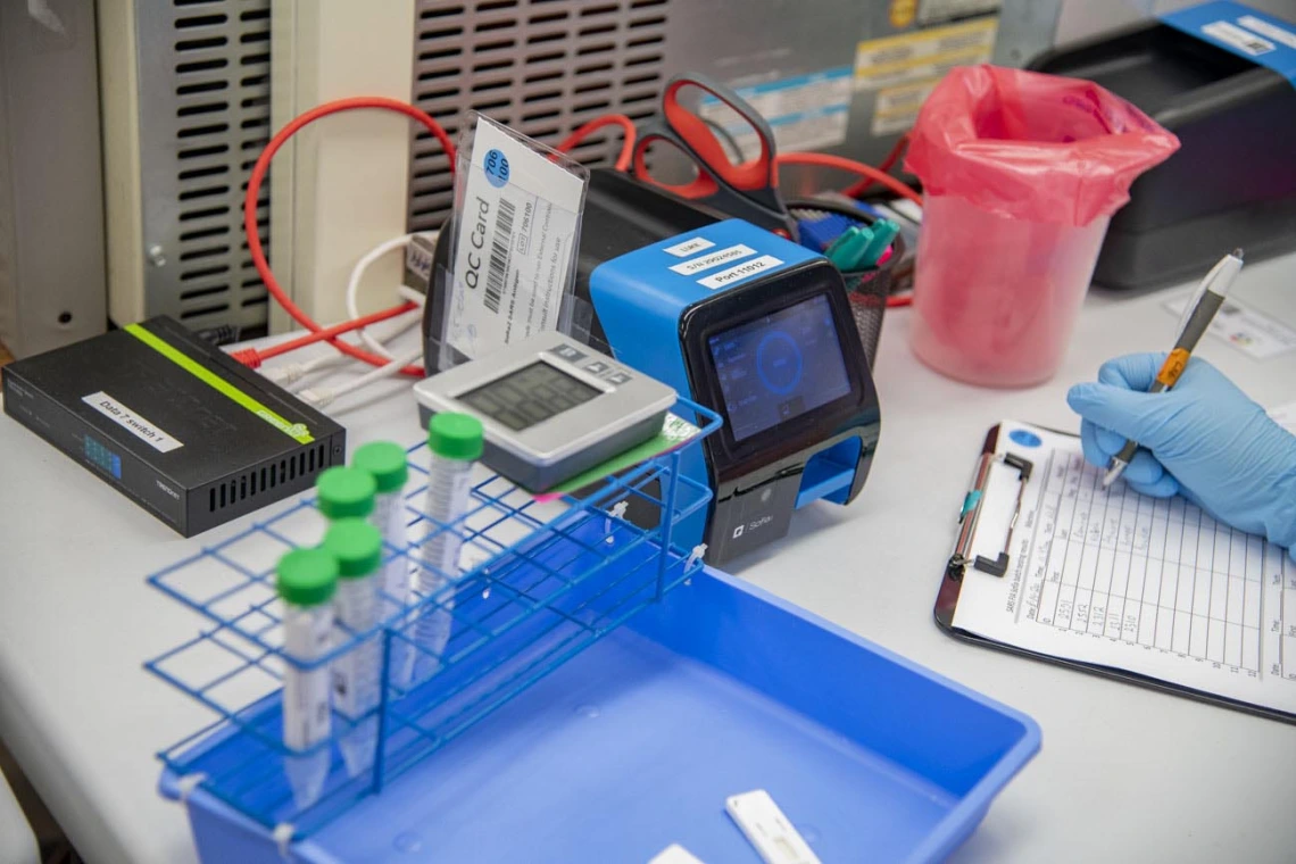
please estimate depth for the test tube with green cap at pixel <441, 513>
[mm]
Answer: I'd estimate 854mm.
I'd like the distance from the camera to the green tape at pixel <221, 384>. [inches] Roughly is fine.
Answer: The depth is 42in.
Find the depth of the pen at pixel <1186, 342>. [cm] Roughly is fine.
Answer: Roughly 111cm from the viewpoint.
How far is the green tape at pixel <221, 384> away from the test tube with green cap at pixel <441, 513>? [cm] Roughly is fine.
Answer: About 26cm.
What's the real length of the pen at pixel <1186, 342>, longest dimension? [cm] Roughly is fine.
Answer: It comes to about 14cm.
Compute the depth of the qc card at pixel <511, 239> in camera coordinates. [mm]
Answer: It's 1005mm away.
